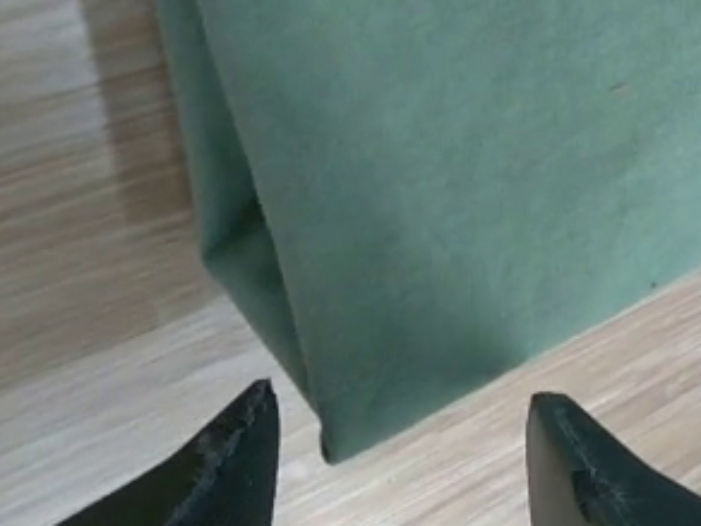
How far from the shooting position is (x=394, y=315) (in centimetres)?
15.5

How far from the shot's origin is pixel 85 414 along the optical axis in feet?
0.537

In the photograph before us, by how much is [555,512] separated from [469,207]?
0.057 metres

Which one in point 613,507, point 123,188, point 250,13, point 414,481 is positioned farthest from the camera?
point 414,481

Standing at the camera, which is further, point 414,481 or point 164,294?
point 414,481

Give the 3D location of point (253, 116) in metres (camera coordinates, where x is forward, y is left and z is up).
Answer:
(0.138, 0.014, 0.021)

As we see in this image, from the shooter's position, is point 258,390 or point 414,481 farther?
point 414,481

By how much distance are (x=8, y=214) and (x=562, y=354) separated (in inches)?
5.07

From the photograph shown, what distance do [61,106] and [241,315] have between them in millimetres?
49

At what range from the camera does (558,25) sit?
0.514 ft

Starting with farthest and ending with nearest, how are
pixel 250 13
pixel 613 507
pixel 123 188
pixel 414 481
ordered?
pixel 414 481 → pixel 123 188 → pixel 250 13 → pixel 613 507

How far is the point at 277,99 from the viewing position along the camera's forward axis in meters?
0.137

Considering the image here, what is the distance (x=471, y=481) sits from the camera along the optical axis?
0.718 feet

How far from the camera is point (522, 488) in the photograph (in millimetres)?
229

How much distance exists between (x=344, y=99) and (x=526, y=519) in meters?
0.137

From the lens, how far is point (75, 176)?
5.87 inches

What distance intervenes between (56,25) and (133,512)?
0.077 metres

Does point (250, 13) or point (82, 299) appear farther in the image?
point (82, 299)

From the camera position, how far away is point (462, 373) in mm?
165

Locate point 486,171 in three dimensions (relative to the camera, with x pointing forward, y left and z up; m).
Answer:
(0.156, -0.023, 0.015)

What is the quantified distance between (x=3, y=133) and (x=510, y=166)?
7.9cm

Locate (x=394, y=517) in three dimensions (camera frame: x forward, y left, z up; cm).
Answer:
(21.0, -1.0, -5.7)

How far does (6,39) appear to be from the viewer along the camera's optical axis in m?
0.138
